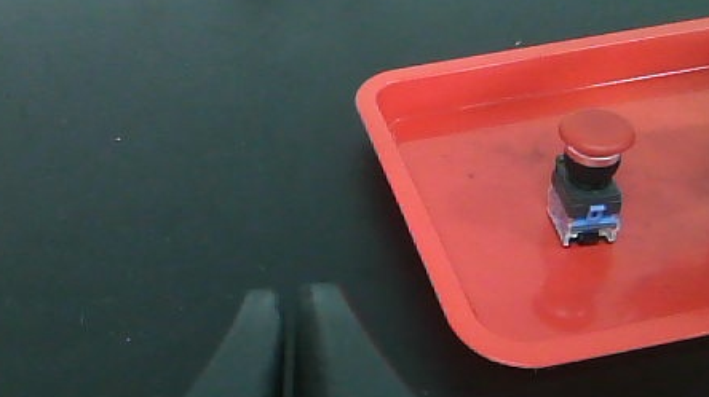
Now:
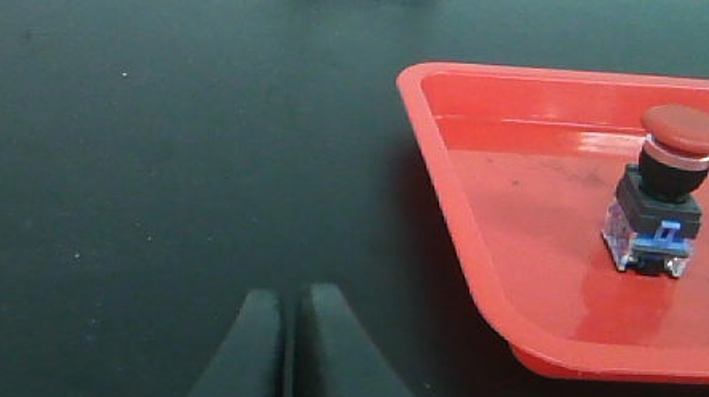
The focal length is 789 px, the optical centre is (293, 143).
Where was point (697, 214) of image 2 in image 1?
[617, 195]
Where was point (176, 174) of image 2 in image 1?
[187, 236]
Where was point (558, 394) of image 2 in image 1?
[525, 375]
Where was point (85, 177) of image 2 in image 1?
[113, 259]
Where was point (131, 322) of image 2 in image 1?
[186, 391]
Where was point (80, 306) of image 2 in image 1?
[142, 386]
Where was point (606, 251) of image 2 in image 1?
[552, 228]
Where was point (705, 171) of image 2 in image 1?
[617, 162]
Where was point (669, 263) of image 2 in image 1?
[604, 233]
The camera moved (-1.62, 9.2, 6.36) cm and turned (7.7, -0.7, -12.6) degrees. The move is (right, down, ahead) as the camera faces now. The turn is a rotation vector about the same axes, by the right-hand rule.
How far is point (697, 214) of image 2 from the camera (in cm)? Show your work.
Match in image 1: (617, 195)
Lens distortion: small
Without the rotation = (617, 195) rotated by (-7.7, 0.7, 12.6) degrees = (605, 376)
Disparity in y = 376 − 214 = 162 px
Pixels from centre = 376 − 143 = 233 px
Depth = (focal length × move down − pixels from centre × move ahead) / disparity = (789 × 9.2 − 233 × 6.36) / 162 = (7258.8 − 1481.88) / 162 = 5776.92 / 162 = 35.7 cm
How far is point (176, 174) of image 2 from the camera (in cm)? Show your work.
Match in image 1: (187, 236)
Lens distortion: small
Without the rotation = (187, 236) rotated by (-7.7, 0.7, 12.6) degrees = (164, 320)
Disparity in y = 320 − 174 = 146 px
Pixels from centre = 320 − 143 = 177 px
Depth = (focal length × move down − pixels from centre × move ahead) / disparity = (789 × 9.2 − 177 × 6.36) / 146 = (7258.8 − 1125.72) / 146 = 6133.08 / 146 = 42.0 cm
